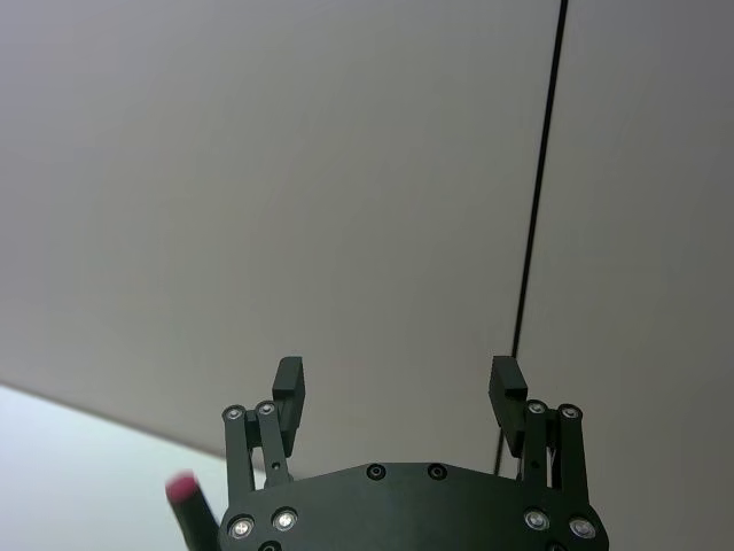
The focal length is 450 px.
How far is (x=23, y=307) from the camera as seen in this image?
0.51m

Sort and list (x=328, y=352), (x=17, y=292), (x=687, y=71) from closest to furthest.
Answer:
(x=687, y=71) < (x=328, y=352) < (x=17, y=292)

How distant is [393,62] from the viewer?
29.9 cm

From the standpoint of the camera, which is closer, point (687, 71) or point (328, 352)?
point (687, 71)

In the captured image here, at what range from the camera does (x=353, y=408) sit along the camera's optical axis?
0.39 m

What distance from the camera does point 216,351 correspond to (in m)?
0.42

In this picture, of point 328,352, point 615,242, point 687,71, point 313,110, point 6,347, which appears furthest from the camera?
point 6,347

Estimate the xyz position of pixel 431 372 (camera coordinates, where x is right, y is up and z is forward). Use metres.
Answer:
(0.049, -0.075, 0.350)

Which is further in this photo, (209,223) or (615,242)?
(209,223)

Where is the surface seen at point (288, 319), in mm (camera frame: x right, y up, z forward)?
(-69, -38, 385)

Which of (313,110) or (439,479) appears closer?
(439,479)

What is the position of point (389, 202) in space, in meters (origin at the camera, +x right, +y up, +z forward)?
(0.015, 0.053, 0.326)

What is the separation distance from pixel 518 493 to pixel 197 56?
0.37 metres

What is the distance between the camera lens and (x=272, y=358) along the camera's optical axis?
402 millimetres

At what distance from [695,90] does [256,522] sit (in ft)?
0.97

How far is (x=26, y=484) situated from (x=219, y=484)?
171 mm

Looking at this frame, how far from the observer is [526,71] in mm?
273

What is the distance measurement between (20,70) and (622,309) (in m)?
0.55

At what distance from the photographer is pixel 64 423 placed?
0.49 m

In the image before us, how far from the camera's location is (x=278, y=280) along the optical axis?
37.8cm

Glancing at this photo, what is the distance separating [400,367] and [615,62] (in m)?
0.25

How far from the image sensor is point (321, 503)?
0.11m

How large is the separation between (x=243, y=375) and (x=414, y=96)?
0.934 ft
